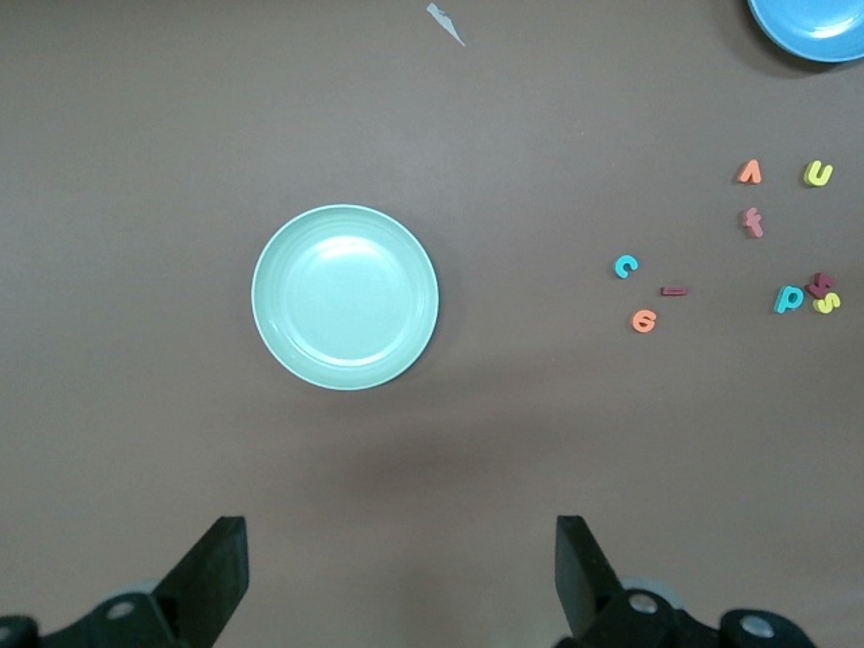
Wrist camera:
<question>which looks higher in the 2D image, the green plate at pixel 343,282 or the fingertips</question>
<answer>In the 2D image, the green plate at pixel 343,282 appears higher than the fingertips.</answer>
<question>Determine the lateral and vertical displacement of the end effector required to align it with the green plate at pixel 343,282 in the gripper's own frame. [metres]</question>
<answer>It's 0.091 metres to the left and 0.078 metres up in the gripper's frame.</answer>
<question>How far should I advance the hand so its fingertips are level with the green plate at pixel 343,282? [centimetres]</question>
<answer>Around 41.2 centimetres forward.</answer>
